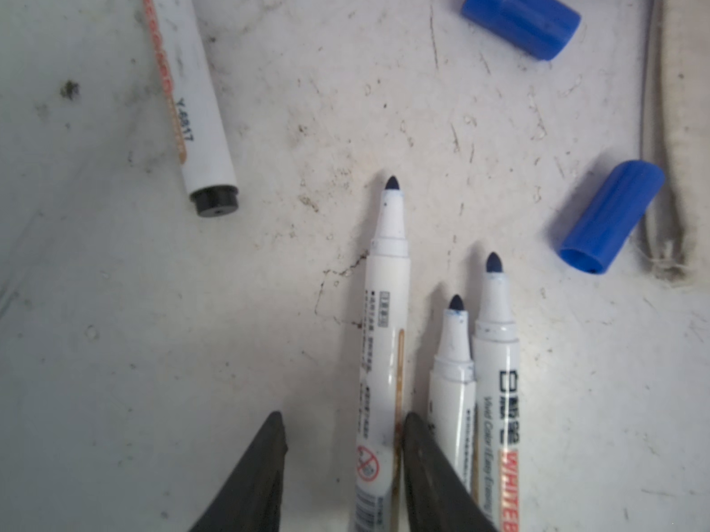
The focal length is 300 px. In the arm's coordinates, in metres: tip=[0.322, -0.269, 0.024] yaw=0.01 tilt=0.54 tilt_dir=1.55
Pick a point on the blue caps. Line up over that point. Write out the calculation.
Blue caps: pixel (610, 217)
Where the gripper would land: (343, 425)
Gap right in the picture ≈ 0.082 m
Gap up in the picture ≈ 0.063 m
Picture right, in the arm's axes = (cos(yaw), sin(yaw)) = (cos(0.01), sin(0.01)) = (1.000, 0.010)
Picture up, in the arm's axes = (-sin(yaw), cos(yaw)) = (-0.010, 1.000)
Move = gap right × picture right + gap up × picture up = 0.082 × (1.000, 0.010) + 0.063 × (-0.010, 1.000) = (0.081, 0.064) m
Target = tip + move = (0.322, -0.269) + (0.081, 0.064) = (0.403, -0.205) m
Distance to move = √(0.081² + 0.064²) = 0.103 m
Lined up before the move (within 0.02 m)? 0.103 ≥ 0.02, so no
